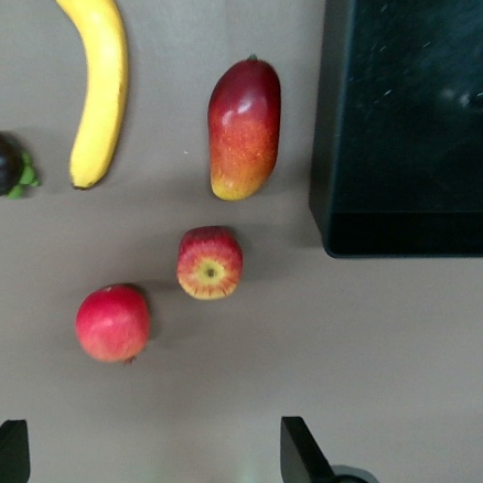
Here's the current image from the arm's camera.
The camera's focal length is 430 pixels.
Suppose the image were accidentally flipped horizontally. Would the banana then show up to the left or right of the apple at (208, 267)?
right
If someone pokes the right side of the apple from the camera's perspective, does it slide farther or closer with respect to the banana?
closer
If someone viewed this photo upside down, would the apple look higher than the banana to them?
yes
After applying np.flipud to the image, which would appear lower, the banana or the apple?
the banana
